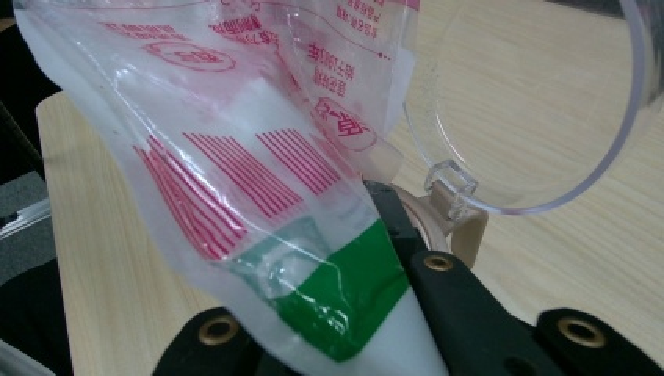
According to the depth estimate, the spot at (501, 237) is 22.8 centimetres from the camera.
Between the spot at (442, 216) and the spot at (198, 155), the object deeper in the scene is the spot at (442, 216).
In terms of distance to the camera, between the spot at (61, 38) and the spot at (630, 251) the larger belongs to the spot at (630, 251).
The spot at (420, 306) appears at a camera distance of 7.0 centimetres.
